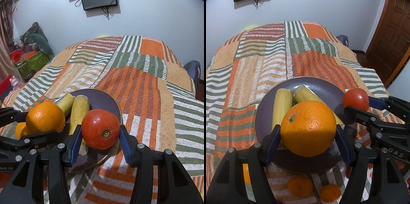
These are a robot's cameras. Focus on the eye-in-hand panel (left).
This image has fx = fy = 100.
(1) how far away is the orange located at (45,117) from the camera in this shot
Roughly is fine.
Solution: 115 mm
(2) What would you say the width of the red tomato located at (101,128) is? Roughly is fine.
Solution: 43 mm
